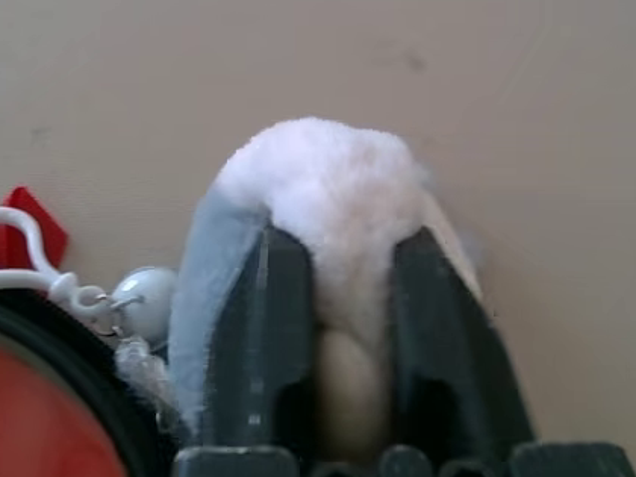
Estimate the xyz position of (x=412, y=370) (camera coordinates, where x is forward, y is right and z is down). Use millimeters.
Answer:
(84, 13, 18)

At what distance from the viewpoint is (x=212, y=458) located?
0.07m

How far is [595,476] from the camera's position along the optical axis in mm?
66

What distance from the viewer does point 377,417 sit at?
0.09m

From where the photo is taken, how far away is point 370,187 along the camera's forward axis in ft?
0.34

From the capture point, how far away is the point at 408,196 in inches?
4.21

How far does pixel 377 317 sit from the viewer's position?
100 millimetres

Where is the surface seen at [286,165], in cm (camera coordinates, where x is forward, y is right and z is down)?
(10.7, -0.6, -1.3)

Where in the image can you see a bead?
(144, 303)

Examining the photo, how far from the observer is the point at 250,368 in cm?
8.1

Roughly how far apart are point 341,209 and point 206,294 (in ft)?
0.11

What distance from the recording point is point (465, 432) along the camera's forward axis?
0.257 feet

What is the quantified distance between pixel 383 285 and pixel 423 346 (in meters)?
0.02

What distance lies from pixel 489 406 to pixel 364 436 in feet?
0.07

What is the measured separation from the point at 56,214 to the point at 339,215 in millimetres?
111
